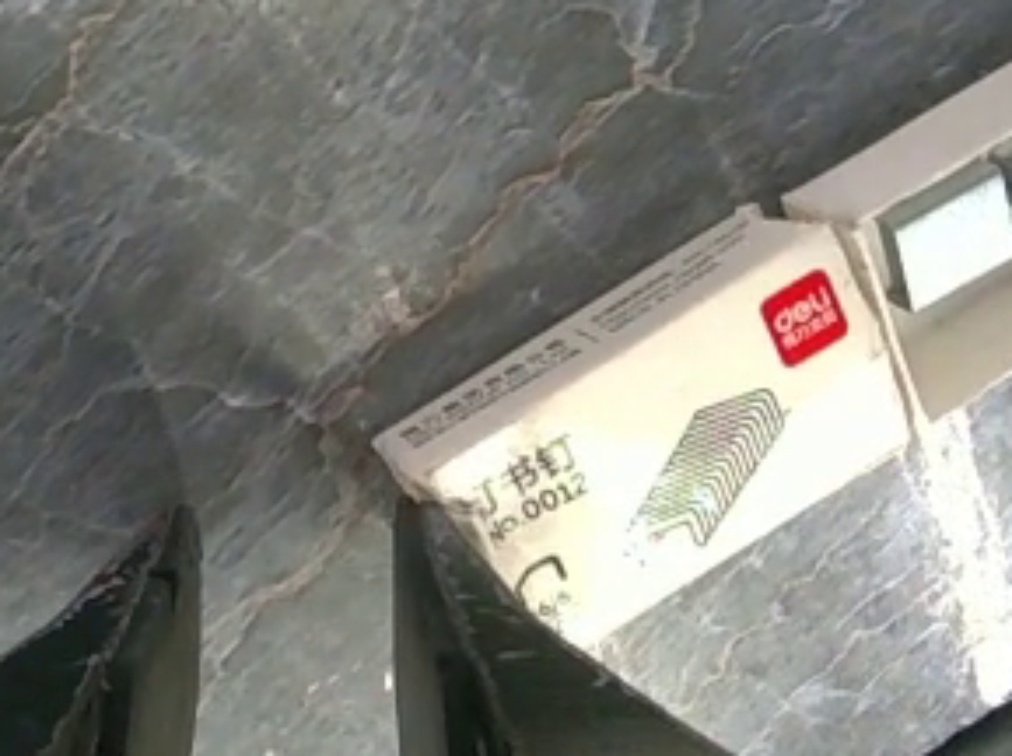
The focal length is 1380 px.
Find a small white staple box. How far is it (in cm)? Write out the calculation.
Position in the image: (719, 390)
Endpoints: (586, 310), (737, 549)
Size in the image = sqrt((737 - 586)^2 + (549 - 310)^2) = 283 px
Physical size ≈ 3.1 cm
Distance = focal length * physical size / size in the image = 1380 * 3.1 / 283 = 15.1 cm
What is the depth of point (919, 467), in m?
0.182
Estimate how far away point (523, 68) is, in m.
0.146
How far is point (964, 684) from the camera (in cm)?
19.9
